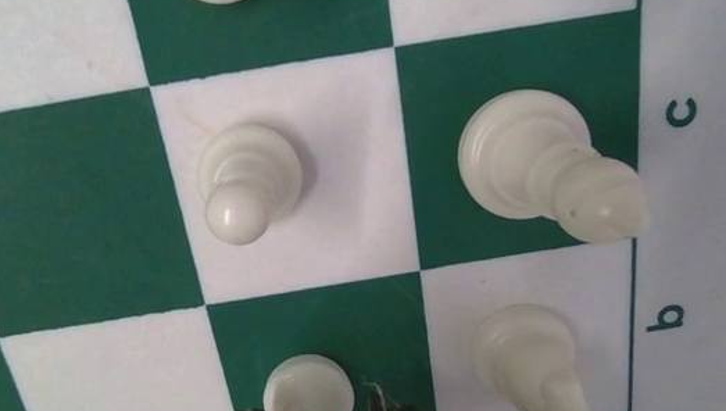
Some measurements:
distance from camera to the white pawn at 308,395 ... 0.101 m
the green square at 63,211 depth estimate ... 0.092 m
lens-to-bishop at 549,163 distance ... 0.077 m
the white pawn at 308,395 ↔ the bishop at 549,163 distance ... 0.056 m
the spot at pixel 543,314 z distance from camera ... 0.104 m
the spot at pixel 264,395 z-depth ... 0.104 m
the spot at pixel 67,125 camera depth ... 0.088 m
depth to the spot at pixel 604,13 ... 0.093 m
